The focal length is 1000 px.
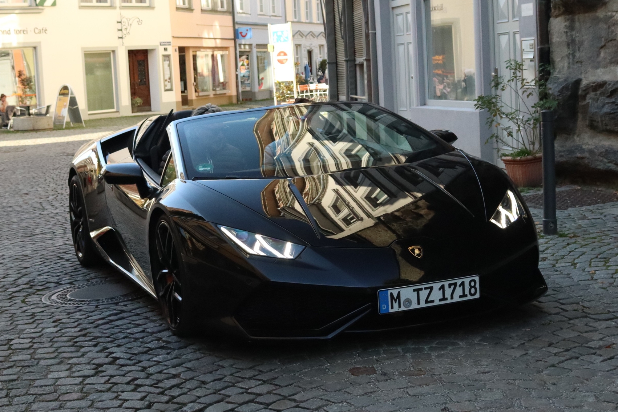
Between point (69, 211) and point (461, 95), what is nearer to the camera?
point (69, 211)

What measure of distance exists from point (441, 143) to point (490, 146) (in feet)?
24.2

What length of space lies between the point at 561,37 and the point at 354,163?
5642 millimetres

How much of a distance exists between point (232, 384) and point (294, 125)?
2.22 meters

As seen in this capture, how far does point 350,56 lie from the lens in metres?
22.4

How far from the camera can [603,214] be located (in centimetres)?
872

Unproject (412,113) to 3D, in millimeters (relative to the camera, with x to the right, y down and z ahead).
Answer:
(1675, -1504, 16291)

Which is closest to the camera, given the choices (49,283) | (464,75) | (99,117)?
(49,283)

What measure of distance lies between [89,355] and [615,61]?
21.7 feet

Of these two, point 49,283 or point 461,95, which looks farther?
point 461,95

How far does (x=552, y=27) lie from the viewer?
10944 mm

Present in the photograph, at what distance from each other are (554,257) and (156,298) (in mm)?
2894

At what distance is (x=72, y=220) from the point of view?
8.50m

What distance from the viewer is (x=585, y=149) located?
34.2 ft

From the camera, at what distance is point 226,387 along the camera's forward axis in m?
4.68

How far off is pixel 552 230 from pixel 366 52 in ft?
37.5

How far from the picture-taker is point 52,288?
740 centimetres

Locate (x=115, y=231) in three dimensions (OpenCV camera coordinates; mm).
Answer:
(-1367, 181, 7037)

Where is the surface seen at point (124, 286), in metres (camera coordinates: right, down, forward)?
(-1.36, 0.59, 7.32)

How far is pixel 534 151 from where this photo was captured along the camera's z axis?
11381mm

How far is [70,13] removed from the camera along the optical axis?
39.4 m

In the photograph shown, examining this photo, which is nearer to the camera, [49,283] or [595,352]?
[595,352]

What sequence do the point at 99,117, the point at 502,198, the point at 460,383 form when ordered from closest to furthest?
1. the point at 460,383
2. the point at 502,198
3. the point at 99,117
